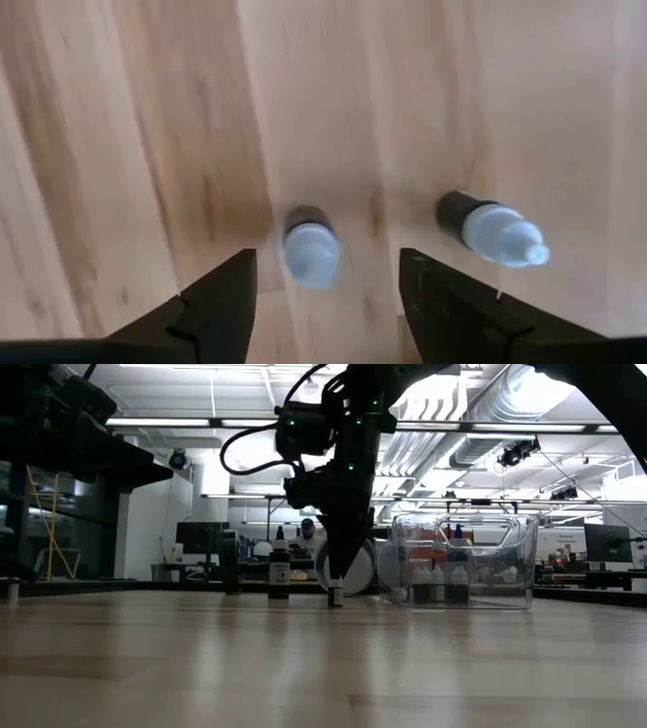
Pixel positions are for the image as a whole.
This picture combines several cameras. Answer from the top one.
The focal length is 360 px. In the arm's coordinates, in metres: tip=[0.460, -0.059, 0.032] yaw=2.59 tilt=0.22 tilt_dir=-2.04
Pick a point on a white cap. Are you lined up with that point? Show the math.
White cap: pixel (311, 252)
Where the gripper would land: (331, 262)
Error right in the picture ≈ -0.006 m
Error up in the picture ≈ 0.004 m
Picture right, in the arm's axes = (cos(yaw), sin(yaw)) = (cos(2.59), sin(2.59)) = (-0.852, 0.524)
Picture up, in the arm's axes = (-sin(yaw), cos(yaw)) = (-0.524, -0.852)
Move = error right × picture right + error up × picture up = -0.006 × (-0.852, 0.524) + 0.004 × (-0.524, -0.852) = (0.003, -0.007) m
Goal = tip + move = (0.460, -0.059) + (0.003, -0.007) = (0.463, -0.066) m
Distance to move = √(0.003² + (-0.007)²) = 0.008 m
Lined up (within 0.02 m)? 0.008 < 0.02, so yes
